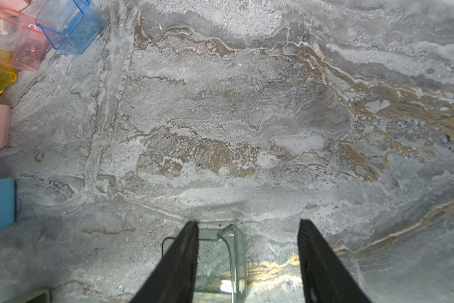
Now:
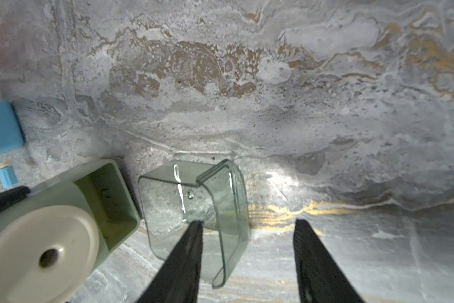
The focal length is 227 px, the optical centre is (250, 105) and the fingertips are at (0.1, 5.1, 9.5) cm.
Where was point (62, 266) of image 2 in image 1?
out of view
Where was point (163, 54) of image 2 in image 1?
[189, 145]
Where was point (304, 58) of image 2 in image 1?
[286, 153]
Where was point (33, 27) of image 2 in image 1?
[71, 117]
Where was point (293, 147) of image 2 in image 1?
[280, 212]
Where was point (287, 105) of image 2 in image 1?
[275, 183]
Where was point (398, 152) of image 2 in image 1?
[342, 212]
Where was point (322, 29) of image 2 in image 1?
[295, 138]
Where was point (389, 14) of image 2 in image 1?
[328, 133]
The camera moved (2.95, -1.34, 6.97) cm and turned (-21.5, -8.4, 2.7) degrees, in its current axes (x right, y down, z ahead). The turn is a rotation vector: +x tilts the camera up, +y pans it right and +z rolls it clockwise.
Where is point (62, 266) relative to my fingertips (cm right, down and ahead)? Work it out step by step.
Same point in image 1: out of view, so can't triangulate
Estimated depth ≈ 13.7 cm
Right of the camera ≈ -11.4 cm
Down from the camera ≈ 9.1 cm
From the fingertips = (right, down, depth) − fingertips = (-11.4, 9.1, 13.7) − (0.1, 5.1, 9.5) = (-11.5, 4.0, 4.2) cm
Between the fingers? no
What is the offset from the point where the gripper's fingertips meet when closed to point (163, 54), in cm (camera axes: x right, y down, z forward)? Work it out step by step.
Same point in image 1: (189, 145)
Lens distortion: small
With the camera's turn undone = (189, 145) rotated by (21.5, 8.4, -2.7) degrees = (224, 61)
Shift in x = 224 − 163 = 61 px
Pixels from centre = 224 − 250 = -26 px
Depth = (focal length × move right − pixels from centre × move ahead) ÷ shift = (227 × 2.95 − (-26) × 6.97) ÷ 61 = (669.65 − (-181.22)) ÷ 61 = 850.87 ÷ 61 = 13.9 cm
Right of the camera ≈ -5.4 cm
Down from the camera ≈ -2.9 cm
From the fingertips = (right, down, depth) − fingertips = (-5.4, -2.9, 13.9) − (0.1, 5.1, 9.5) = (-5.5, -8.0, 4.4) cm
Between the fingers? no
